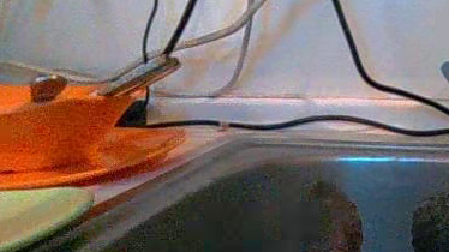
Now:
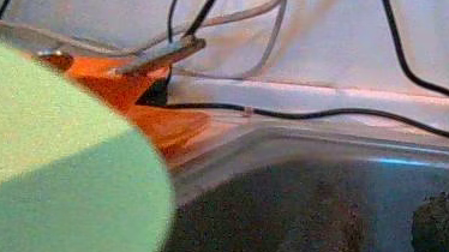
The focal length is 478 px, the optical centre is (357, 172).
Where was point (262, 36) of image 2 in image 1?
[232, 55]
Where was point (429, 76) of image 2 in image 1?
[386, 80]
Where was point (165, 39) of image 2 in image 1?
[141, 63]
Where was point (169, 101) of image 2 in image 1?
[149, 121]
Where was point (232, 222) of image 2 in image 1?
[214, 222]
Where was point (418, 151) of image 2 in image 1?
[381, 148]
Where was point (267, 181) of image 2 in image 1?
[244, 185]
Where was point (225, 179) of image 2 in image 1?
[205, 183]
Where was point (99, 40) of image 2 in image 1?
[77, 70]
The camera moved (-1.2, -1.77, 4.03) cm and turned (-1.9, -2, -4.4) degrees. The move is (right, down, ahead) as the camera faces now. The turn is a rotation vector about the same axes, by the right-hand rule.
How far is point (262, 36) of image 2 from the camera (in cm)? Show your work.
In image 1: (232, 55)
Lens distortion: small
Without the rotation = (232, 55) rotated by (1.9, 2, 4.4) degrees = (259, 30)
Shift in y = 30 - 36 = -6 px, too small to triangulate
Depth by eye ≈ 51.2 cm
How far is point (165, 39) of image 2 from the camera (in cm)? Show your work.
In image 1: (141, 63)
Lens distortion: small
Without the rotation = (141, 63) rotated by (1.9, 2, 4.4) degrees = (168, 32)
Shift in y = 32 - 39 = -7 px, too small to triangulate
Depth by eye ≈ 52.4 cm
